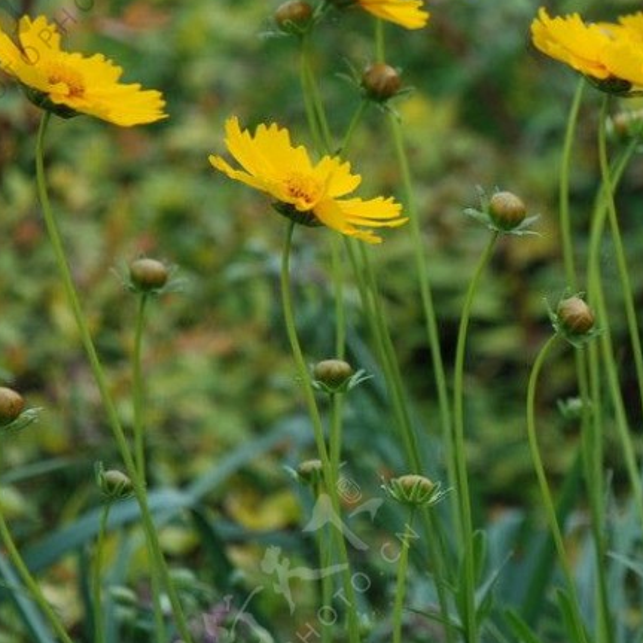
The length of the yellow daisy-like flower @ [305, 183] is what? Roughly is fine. about 2 inches
